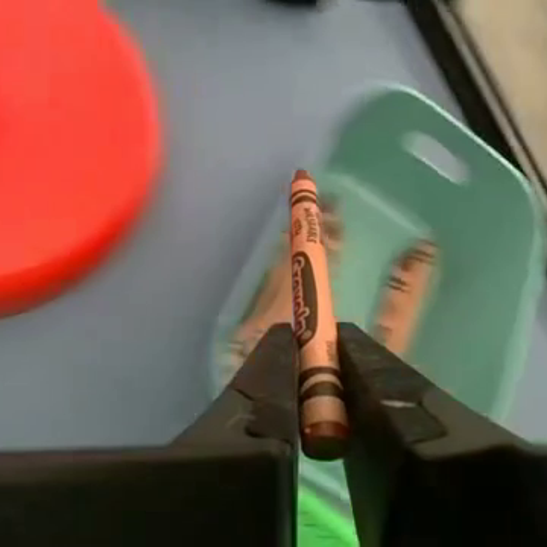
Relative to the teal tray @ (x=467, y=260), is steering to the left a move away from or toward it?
away from
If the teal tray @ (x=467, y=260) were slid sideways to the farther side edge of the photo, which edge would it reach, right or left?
left
